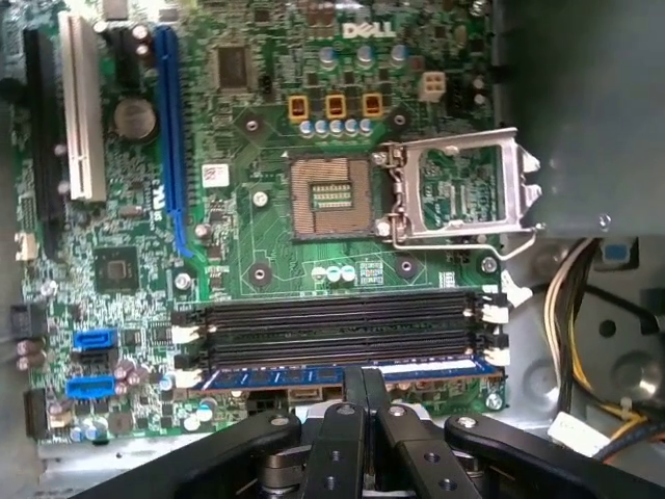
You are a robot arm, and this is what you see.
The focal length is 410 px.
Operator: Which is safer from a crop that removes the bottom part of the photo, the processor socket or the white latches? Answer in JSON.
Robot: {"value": "the processor socket"}
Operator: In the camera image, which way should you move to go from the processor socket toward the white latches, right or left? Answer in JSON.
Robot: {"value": "right"}
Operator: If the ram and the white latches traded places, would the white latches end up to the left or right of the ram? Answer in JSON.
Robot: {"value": "left"}
